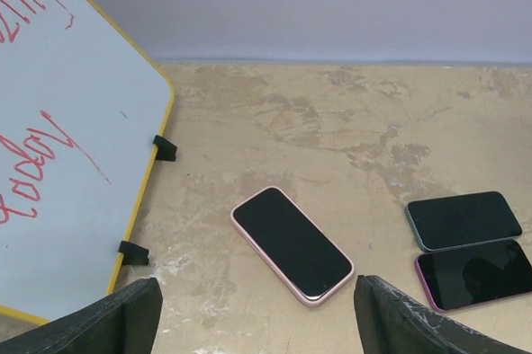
* **lateral correction for the pink-cased phone at (309, 301) (centimeters):** right 4.0
* **forward distance from the fingertips along the gripper's pointing direction to the pink-cased phone at (309, 301) (centimeters):** 13.2
* **the black phone at (482, 273) approach depth from the gripper tips (centimeters):** 17.8
* **the black phone at (482, 273) side relative to gripper (left/right):** right
